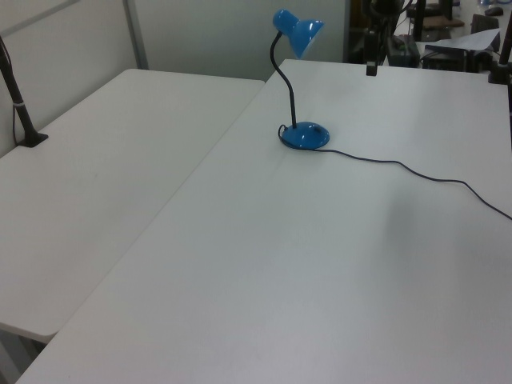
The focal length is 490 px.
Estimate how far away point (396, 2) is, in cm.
93.7
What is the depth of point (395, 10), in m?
0.946
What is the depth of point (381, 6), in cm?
93.6
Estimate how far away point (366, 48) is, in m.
0.968
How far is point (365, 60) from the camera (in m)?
0.987
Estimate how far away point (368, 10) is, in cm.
95.4
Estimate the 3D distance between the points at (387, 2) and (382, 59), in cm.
16.1
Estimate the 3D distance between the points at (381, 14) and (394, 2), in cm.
3.2
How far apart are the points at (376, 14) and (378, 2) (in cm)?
2.3
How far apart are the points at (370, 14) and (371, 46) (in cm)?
5.9
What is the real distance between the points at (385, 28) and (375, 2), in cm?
6.4
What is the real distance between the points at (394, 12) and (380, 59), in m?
0.140
